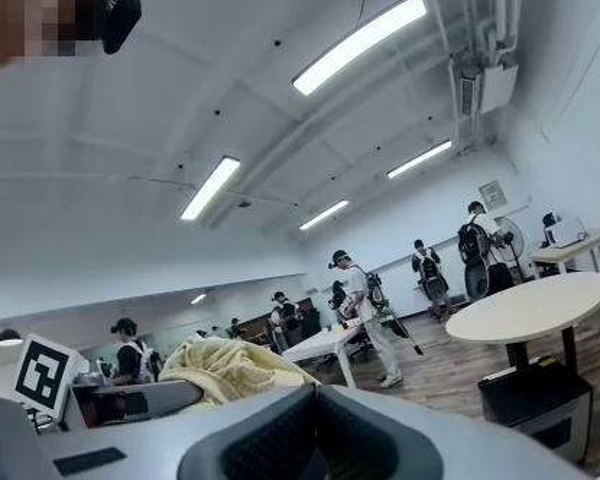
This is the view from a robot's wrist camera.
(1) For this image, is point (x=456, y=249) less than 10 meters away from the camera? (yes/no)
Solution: yes
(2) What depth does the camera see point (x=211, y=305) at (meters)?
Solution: 6.559
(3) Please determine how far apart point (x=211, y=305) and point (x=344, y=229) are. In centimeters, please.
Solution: 485.7
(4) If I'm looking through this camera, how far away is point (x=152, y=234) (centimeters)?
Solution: 380.6
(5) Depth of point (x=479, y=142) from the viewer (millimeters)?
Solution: 4284
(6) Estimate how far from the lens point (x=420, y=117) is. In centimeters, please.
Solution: 376.4
